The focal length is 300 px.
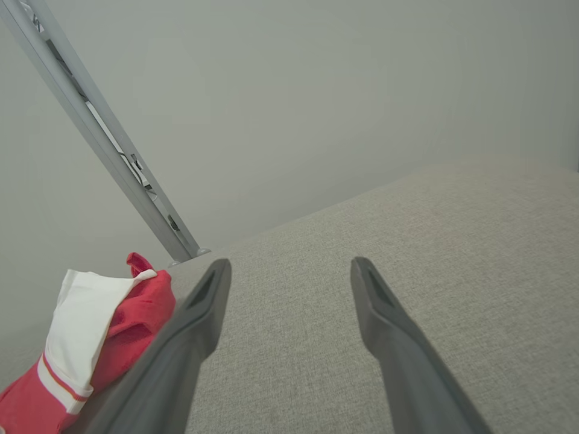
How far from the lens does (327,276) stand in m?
0.267

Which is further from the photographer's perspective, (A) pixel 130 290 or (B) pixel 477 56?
(B) pixel 477 56

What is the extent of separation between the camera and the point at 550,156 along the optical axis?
0.688 metres

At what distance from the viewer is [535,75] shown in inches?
24.01

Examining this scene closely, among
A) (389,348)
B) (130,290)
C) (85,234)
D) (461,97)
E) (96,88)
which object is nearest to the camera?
(389,348)

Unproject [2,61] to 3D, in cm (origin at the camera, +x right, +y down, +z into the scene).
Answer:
(-51.4, -28.0, 52.3)

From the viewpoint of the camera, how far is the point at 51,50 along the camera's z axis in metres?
0.536

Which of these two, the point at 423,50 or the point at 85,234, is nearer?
the point at 423,50

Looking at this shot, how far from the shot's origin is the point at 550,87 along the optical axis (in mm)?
621

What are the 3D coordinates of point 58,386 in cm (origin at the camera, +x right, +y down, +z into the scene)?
(-17.7, 12.9, 21.1)

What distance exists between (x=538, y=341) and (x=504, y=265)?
67 millimetres

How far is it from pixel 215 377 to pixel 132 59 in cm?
57.8

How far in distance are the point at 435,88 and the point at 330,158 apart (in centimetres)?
24.5

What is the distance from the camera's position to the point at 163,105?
0.590 m

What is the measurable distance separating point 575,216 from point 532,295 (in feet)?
0.345

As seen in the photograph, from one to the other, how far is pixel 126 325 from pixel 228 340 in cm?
8.2

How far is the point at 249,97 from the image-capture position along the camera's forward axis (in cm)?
59.6

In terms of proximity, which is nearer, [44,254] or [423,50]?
[423,50]

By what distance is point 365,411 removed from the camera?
154 mm

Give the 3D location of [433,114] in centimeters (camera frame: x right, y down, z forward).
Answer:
(29.8, -21.1, 63.4)

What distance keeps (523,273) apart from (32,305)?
102.4 centimetres

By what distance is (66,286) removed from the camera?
0.959ft

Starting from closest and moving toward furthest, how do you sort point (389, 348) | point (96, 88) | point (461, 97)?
point (389, 348) < point (96, 88) < point (461, 97)
